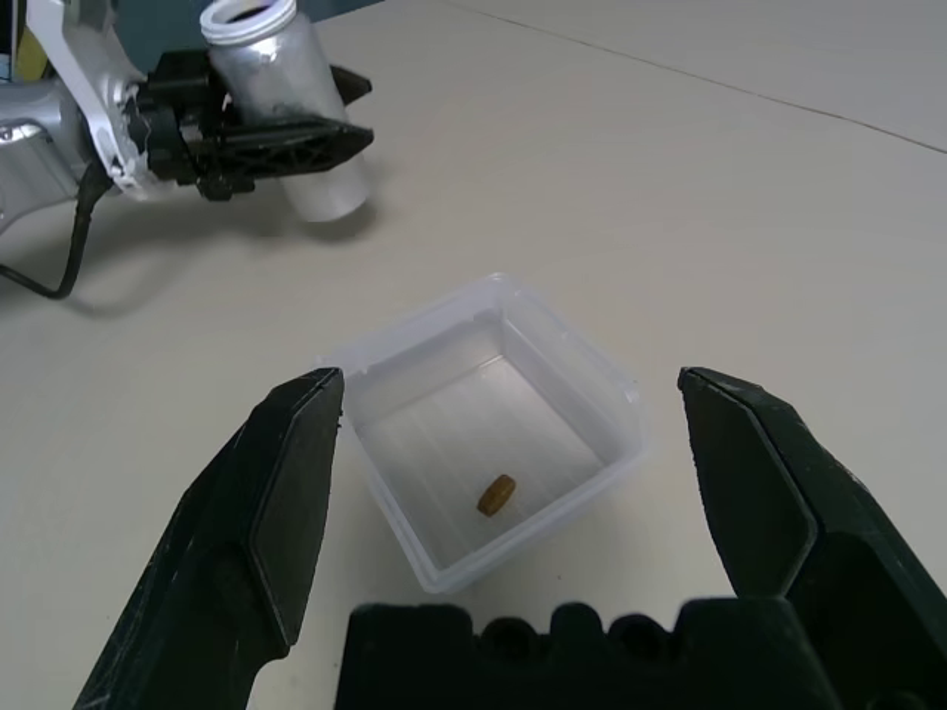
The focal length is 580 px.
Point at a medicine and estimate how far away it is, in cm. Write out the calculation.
Location: (494, 496)
Opposite edges: (481, 513), (511, 478)
Size in the image = √((511 - 481)² + (513 - 478)²) = 46 px
True size ≈ 1.9 cm
Distance = focal length · true size / size in the image = 580 · 1.9 / 46 = 24.0 cm
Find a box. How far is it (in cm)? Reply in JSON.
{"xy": [494, 429], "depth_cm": 26.9}
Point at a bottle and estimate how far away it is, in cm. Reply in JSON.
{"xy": [286, 101], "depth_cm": 29.2}
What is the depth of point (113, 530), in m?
0.250
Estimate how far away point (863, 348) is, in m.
0.267
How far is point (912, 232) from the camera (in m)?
0.319
